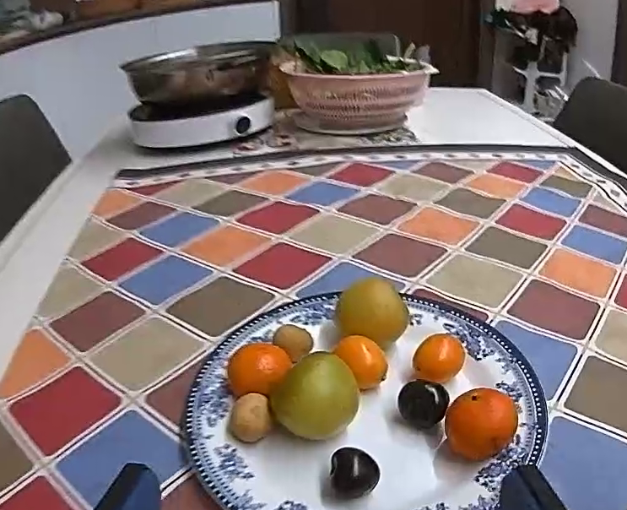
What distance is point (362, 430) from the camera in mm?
289

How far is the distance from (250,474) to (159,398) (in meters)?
0.10

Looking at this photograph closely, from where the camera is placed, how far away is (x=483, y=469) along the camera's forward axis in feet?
0.82

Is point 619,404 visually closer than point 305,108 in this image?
Yes

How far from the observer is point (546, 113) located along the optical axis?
197.1 cm

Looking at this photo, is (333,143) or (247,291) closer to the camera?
(247,291)

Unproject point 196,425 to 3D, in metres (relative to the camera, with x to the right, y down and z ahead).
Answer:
(-0.069, 0.098, 0.285)

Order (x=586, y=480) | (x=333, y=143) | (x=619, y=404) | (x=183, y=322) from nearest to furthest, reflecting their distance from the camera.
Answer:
(x=586, y=480) < (x=619, y=404) < (x=183, y=322) < (x=333, y=143)

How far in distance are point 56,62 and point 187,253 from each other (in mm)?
1683

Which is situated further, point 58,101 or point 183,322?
point 58,101

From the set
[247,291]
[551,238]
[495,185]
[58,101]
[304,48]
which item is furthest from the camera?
[58,101]

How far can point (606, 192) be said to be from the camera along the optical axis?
616 mm

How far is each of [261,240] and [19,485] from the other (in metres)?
0.32

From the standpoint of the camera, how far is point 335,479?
0.24 meters

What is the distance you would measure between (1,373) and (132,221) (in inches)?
10.34

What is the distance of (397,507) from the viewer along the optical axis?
0.775 ft

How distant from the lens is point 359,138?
0.81m

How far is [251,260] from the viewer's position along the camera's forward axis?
0.48m

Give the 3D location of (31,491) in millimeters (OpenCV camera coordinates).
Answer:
(-172, 135, 254)

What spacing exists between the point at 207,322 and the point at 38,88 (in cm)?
162.1

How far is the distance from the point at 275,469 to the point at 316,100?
2.057 ft

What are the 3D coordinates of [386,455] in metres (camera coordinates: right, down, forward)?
(0.040, 0.111, 0.271)

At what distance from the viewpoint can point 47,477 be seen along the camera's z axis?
264 millimetres
